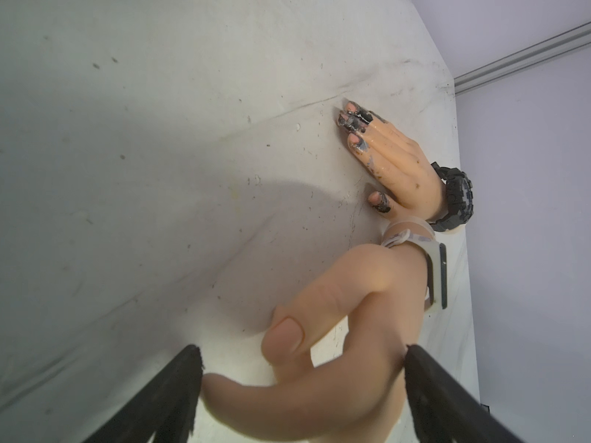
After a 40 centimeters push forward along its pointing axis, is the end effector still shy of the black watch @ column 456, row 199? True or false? false
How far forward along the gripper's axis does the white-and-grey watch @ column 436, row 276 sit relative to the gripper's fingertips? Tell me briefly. Close to 7.2 centimeters.
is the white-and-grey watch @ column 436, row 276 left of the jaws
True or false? false
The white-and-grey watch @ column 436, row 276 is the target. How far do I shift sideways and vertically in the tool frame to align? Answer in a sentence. You'd move 8.9 centimeters right and 2.1 centimeters down.
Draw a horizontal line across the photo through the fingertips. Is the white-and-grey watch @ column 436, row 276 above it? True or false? True.
